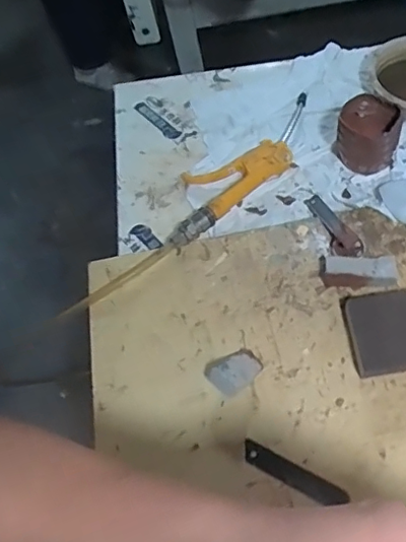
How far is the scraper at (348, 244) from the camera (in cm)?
58.3
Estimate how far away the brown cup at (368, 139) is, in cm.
63.2
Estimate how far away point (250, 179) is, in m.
0.629
